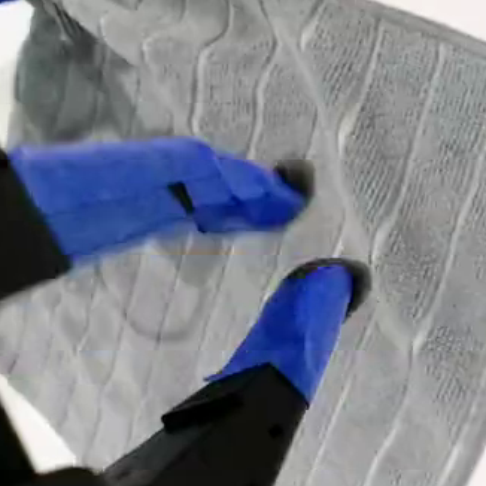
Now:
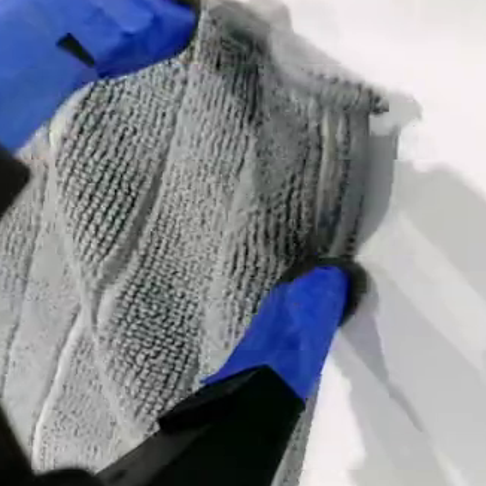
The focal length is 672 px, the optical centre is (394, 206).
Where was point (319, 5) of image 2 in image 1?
out of view
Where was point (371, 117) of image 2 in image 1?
out of view
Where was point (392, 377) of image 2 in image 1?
out of view
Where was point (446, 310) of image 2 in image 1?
out of view
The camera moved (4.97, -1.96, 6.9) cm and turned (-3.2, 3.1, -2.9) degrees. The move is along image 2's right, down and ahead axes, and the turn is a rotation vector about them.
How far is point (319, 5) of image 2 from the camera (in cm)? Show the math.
Match in image 1: out of view, so can't triangulate
Depth ~ 11.7 cm
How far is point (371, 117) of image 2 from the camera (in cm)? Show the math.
Match in image 1: out of view, so can't triangulate
Depth ~ 11.7 cm
